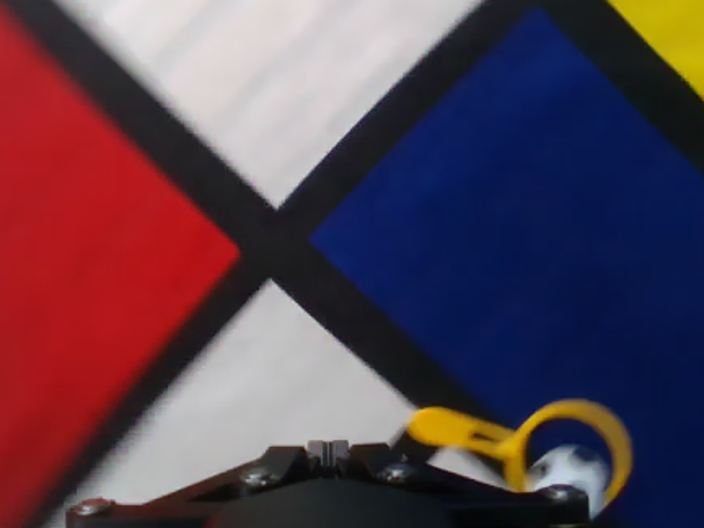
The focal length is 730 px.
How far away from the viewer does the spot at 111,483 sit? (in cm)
Roughly 36.0 cm.

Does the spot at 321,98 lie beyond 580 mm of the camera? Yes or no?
no

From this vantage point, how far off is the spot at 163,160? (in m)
Approximately 0.349 m.

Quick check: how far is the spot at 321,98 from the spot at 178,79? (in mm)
Estimated: 68 mm.

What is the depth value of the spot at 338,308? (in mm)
Roughly 358 mm.

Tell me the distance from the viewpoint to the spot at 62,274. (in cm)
It's 35.1 cm away.

